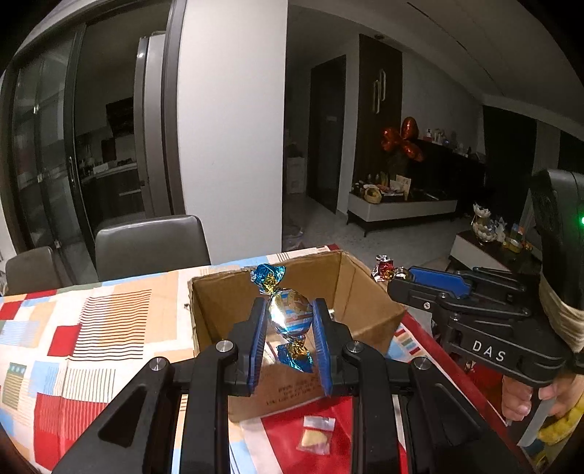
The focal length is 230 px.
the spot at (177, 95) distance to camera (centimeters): 85.8
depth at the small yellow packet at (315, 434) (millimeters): 214
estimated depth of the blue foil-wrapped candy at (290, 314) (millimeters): 108
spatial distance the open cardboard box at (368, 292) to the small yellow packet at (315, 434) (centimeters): 21.3
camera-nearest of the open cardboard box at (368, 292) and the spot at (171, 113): open cardboard box at (368, 292)
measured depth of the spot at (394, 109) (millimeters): 2046
